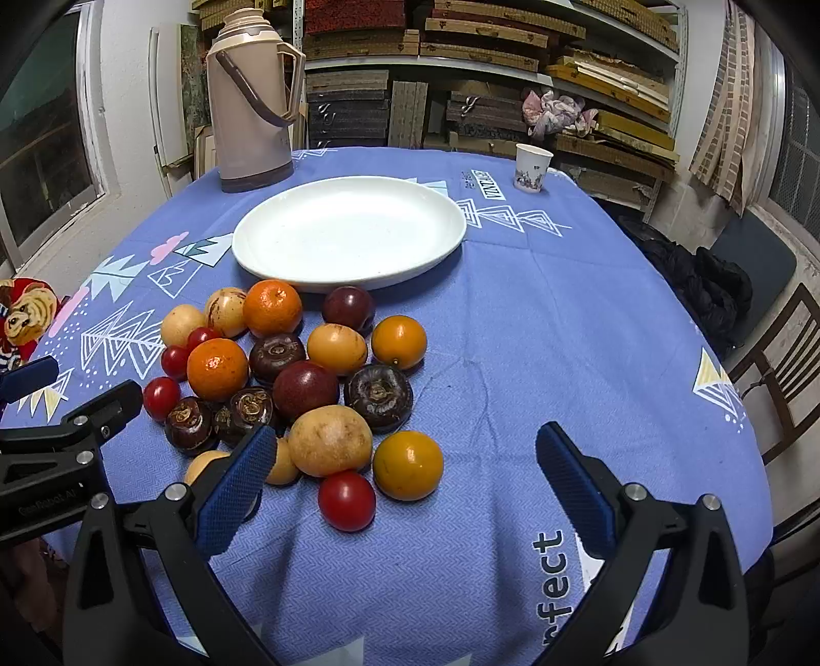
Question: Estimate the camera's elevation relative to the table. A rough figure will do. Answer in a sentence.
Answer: The camera is at 178 mm.

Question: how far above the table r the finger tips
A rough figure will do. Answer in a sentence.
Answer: I'd estimate 59 mm.

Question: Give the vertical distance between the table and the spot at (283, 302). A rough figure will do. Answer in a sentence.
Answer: It's 32 mm up.

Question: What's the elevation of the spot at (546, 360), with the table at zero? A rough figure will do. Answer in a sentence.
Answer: It's 0 mm up.

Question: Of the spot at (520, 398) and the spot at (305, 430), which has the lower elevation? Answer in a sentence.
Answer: The spot at (520, 398) is lower.

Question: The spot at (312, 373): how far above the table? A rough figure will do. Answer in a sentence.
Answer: It's 34 mm up.

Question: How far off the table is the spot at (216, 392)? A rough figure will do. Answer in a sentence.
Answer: Its height is 23 mm.

